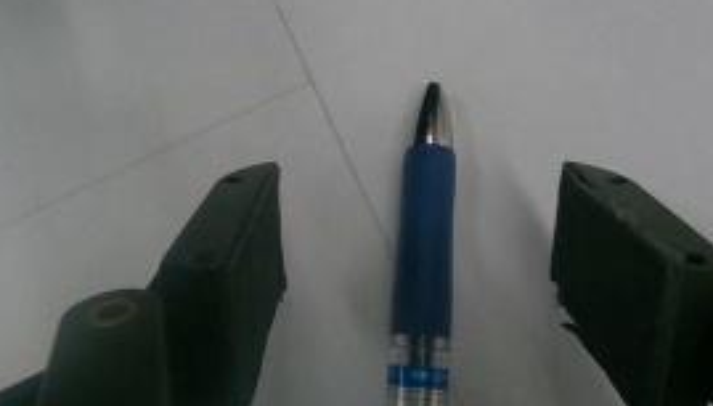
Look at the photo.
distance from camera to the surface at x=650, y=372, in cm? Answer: 7.3 cm
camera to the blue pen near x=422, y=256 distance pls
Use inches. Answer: 4.4 in
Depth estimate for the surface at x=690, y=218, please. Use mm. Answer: 115 mm
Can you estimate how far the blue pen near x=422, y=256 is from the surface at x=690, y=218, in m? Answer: 0.055 m
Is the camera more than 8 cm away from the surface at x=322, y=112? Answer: Yes
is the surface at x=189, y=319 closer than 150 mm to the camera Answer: Yes
